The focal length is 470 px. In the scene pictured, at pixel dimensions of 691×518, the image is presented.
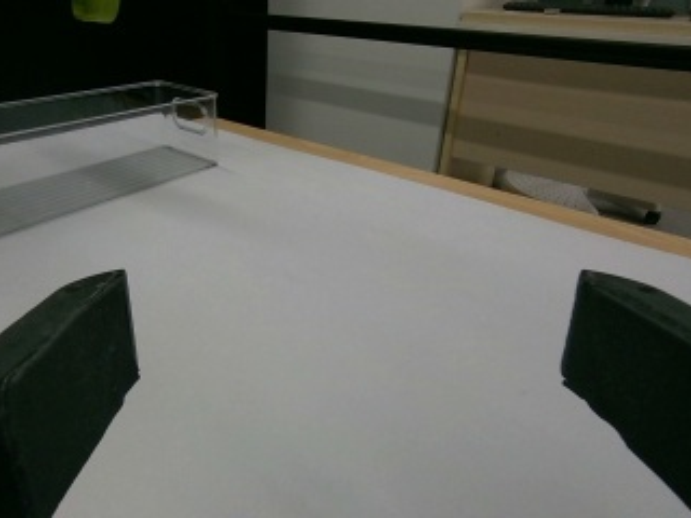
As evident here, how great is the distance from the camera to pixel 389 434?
206mm

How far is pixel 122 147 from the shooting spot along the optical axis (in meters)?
0.39

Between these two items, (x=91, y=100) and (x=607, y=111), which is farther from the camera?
(x=607, y=111)

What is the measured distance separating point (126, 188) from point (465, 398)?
13.31 inches

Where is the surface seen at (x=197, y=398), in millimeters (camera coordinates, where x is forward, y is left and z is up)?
(214, 69, -65)

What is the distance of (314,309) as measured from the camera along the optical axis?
11.06 inches

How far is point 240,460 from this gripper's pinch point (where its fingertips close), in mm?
114

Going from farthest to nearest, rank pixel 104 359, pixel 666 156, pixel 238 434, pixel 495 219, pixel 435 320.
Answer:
pixel 666 156
pixel 495 219
pixel 435 320
pixel 238 434
pixel 104 359

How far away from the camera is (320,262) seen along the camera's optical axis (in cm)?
33.0

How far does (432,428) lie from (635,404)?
0.458 ft

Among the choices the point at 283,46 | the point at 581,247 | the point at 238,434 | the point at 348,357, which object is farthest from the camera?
the point at 283,46

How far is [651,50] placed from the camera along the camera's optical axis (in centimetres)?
92.2

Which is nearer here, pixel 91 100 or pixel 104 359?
pixel 104 359

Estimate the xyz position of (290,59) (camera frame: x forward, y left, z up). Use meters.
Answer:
(1.713, 0.204, 0.736)

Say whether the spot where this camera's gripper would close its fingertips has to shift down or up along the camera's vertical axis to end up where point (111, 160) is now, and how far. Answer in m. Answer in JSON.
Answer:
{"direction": "up", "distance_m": 0.091}

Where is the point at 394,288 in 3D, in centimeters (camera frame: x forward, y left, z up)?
(30.8, -3.1, -1.9)

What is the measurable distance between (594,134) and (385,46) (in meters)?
0.67

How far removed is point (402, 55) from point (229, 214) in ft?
4.19

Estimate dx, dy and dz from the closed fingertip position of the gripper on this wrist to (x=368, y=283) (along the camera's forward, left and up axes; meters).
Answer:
(0.198, -0.015, -0.010)

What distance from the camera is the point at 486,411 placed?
22.3 cm

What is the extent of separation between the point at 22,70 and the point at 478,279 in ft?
3.64

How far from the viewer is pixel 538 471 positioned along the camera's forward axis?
0.20 metres

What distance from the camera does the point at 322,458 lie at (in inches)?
7.56

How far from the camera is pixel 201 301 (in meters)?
0.28

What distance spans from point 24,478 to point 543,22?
1486mm

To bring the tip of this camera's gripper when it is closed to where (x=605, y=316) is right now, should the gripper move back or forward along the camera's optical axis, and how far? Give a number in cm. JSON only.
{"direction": "back", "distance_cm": 2.5}
